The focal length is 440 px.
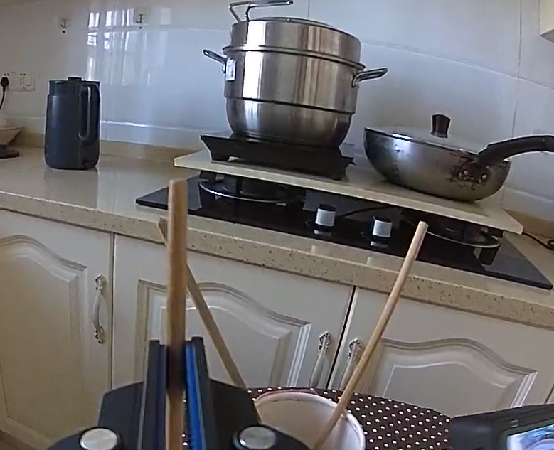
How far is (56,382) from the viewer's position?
847 mm

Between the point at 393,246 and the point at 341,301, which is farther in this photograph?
the point at 393,246

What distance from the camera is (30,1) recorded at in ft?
3.964

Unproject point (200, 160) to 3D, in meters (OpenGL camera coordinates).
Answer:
(-0.140, 0.121, -0.807)

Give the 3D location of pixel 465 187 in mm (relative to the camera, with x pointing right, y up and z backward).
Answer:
(346, 68, -743)

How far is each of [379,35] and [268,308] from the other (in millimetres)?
801

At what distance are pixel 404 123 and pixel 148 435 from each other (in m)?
1.155

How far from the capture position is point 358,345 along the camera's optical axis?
0.668m

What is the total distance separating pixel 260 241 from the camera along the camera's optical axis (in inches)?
26.19

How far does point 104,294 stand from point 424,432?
59.1 centimetres

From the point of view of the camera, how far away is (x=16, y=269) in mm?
787

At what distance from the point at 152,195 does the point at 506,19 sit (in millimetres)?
1044

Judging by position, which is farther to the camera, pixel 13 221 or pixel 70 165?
pixel 70 165

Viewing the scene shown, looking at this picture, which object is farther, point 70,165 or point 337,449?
point 70,165

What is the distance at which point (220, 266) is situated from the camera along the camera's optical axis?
68.6cm

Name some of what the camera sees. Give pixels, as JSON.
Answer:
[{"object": "thin wooden chopstick", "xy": [175, 336]}]

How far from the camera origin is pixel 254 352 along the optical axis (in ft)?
2.342

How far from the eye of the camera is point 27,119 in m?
1.352
